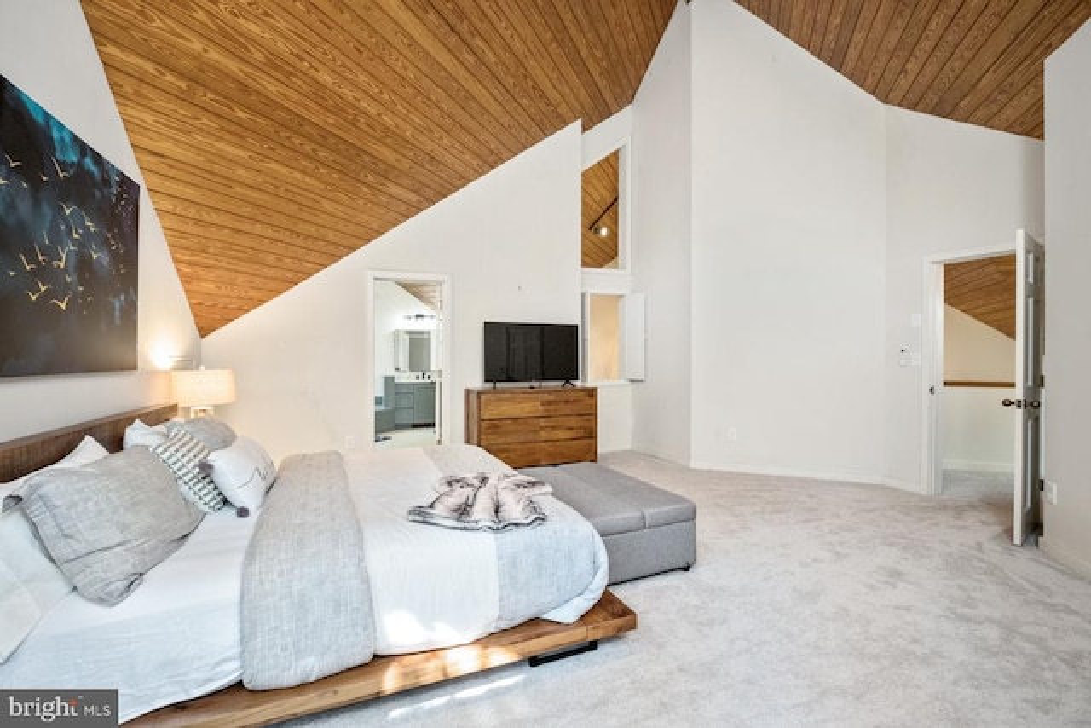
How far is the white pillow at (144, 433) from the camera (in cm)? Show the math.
Edge pixels: (123, 434), (167, 431)
Physical size ≈ 19.8 cm
Size in the image = √((167 − 123)² + (434 − 431)²) = 44 px
Focal length ≈ 470 px
Distance = focal length × physical size ÷ size in the image = 470 × 19.8 ÷ 44 = 211.5 cm
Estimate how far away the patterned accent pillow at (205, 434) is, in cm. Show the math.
Edge pixels: (172, 421), (232, 443)
Physical size ≈ 34.1 cm
Size in the image = √((232 − 172)² + (443 − 421)²) = 64 px
Distance = focal length × physical size ÷ size in the image = 470 × 34.1 ÷ 64 = 250.4 cm
